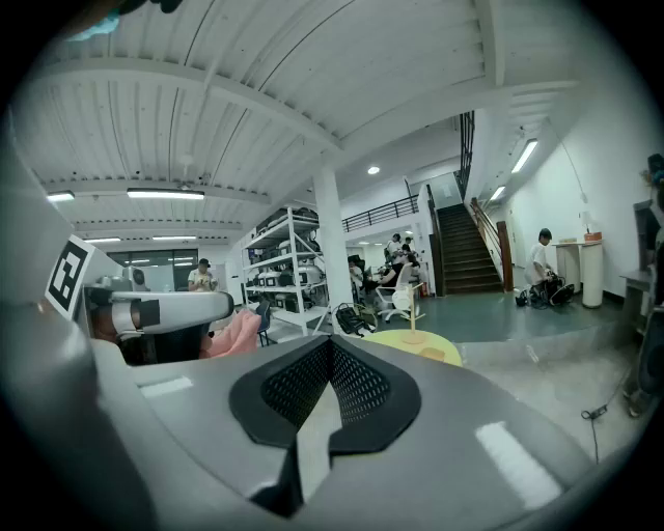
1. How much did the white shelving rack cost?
I can't tell the rack's price from the photo.
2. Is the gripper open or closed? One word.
Closed
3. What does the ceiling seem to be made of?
White corrugated metal
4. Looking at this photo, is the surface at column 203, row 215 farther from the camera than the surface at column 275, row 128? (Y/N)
Y
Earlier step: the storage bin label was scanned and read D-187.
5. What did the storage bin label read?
D-187
